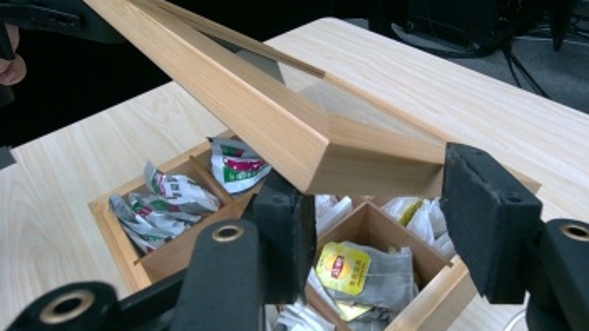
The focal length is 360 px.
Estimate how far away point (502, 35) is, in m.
1.720
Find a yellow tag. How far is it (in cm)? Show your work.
Location: (343, 261)
Opposite edges: (336, 288), (349, 248)
Apparent span = √((349 − 336)² + (288 − 248)²) = 42 px
Physical span ≈ 2.6 cm
Distance = focal length × physical span ÷ apparent span = 360 × 2.6 ÷ 42 = 22.3 cm
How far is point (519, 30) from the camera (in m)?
1.868
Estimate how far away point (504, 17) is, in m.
1.755
